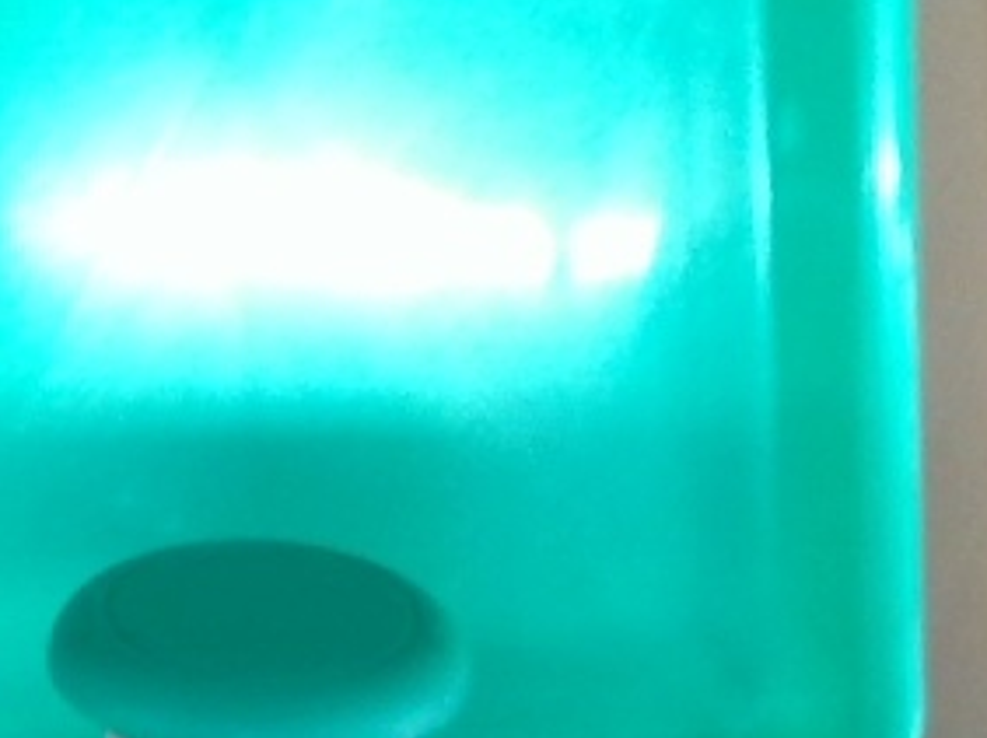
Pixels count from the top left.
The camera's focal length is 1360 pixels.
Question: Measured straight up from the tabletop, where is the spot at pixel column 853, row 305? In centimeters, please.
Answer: 1.7 cm

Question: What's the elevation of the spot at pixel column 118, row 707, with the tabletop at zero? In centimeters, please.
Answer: 15.6 cm

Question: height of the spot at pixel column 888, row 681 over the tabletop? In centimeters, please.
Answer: 2.0 cm

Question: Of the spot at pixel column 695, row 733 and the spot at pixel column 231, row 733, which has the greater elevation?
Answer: the spot at pixel column 231, row 733

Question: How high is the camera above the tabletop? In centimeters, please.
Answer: 27.5 cm

